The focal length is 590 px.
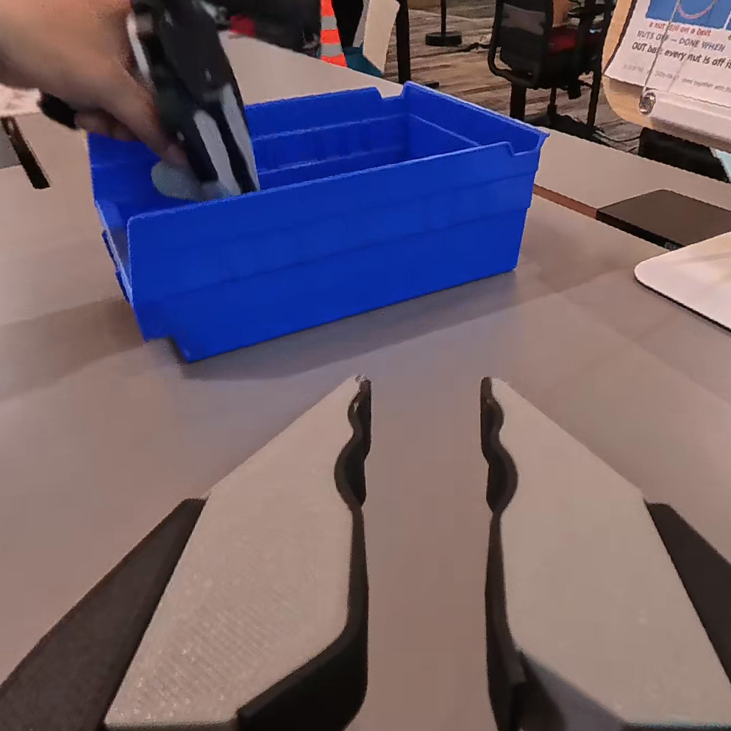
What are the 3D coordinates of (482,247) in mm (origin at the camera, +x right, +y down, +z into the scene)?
(92, -86, 454)

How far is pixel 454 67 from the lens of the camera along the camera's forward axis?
5091 millimetres

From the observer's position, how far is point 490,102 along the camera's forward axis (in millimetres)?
4165

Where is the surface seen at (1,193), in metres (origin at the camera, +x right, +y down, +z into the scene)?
(-0.394, -0.181, 0.735)

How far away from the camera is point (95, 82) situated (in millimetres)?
408

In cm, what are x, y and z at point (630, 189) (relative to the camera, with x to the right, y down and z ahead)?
(28.2, -18.0, 61.9)

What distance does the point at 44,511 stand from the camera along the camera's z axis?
30.8 cm

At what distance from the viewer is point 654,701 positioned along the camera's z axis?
0.058 meters

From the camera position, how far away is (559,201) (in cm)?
60.4

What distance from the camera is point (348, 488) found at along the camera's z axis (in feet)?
0.329

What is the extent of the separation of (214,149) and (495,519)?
0.399 m

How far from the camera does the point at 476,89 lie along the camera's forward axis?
4459 millimetres

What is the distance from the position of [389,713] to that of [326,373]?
223 mm

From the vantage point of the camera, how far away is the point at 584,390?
347 millimetres
